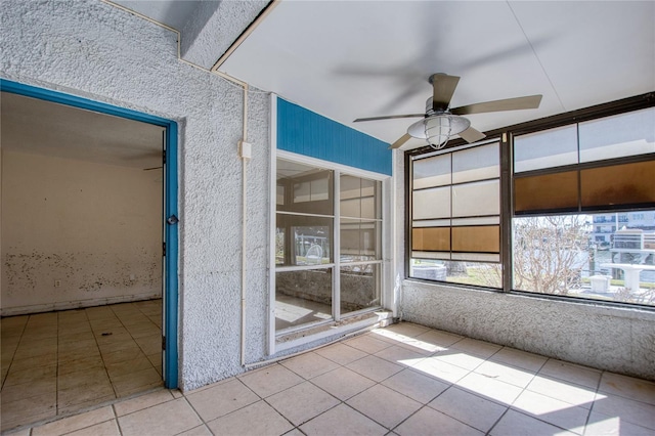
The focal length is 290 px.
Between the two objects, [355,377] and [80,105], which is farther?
[355,377]

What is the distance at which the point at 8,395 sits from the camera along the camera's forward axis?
2219 millimetres

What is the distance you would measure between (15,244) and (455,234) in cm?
685

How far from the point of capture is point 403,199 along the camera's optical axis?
455 centimetres

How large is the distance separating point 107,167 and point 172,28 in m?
4.41

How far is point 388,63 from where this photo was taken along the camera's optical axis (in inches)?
94.1

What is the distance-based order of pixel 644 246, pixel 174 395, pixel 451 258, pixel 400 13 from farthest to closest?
pixel 451 258 → pixel 644 246 → pixel 174 395 → pixel 400 13

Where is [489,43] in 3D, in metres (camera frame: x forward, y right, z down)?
(2.14, 1.21, -1.30)

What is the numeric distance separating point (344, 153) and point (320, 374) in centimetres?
253

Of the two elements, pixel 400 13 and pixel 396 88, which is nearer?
pixel 400 13

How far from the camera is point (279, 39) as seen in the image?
213cm

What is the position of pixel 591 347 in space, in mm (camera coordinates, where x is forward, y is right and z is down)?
(2912, 2667, 1310)

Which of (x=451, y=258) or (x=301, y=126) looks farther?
(x=451, y=258)

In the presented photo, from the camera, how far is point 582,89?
107 inches

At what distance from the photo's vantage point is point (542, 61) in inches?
91.8

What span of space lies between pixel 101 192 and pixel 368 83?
5379 mm

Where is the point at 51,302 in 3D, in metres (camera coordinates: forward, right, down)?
(4.82, -4.62, 1.41)

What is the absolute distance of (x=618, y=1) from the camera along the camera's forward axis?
1740 millimetres

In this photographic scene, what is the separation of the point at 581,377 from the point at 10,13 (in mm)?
5104

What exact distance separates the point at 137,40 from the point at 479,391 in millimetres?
3838

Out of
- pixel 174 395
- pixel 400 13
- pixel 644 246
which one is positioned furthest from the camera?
pixel 644 246

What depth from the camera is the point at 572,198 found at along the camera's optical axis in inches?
124

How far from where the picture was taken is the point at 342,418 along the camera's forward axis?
2.03 meters
